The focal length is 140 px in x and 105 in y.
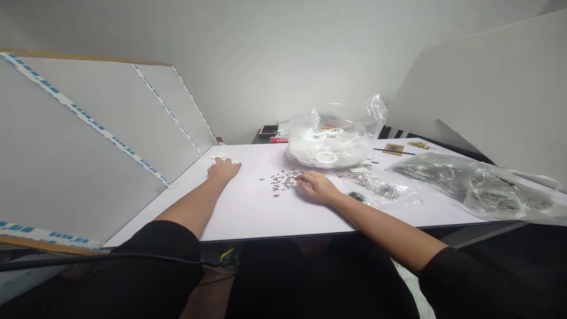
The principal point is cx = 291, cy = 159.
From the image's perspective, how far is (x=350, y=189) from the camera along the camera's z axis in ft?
1.429

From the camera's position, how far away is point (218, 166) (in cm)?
49.9

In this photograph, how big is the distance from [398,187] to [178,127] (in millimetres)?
799

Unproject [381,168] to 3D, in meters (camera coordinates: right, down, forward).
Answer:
(0.348, 0.047, 0.540)

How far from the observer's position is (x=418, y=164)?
0.484 metres

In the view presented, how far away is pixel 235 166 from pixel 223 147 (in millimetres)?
299

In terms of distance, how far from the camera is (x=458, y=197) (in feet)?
1.314

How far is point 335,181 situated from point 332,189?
0.399 feet

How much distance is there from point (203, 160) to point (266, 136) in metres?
0.581

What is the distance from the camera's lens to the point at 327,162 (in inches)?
18.10

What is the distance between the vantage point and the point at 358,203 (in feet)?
1.086

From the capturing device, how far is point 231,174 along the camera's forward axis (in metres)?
0.505

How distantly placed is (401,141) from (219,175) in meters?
0.942

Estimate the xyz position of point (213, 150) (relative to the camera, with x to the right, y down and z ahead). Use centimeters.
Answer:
(-41.2, -6.0, 73.5)

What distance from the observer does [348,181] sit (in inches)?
18.55

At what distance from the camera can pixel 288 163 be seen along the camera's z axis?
1.919 feet

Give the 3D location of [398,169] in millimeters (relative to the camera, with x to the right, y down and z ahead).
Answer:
(394, 53, 511)
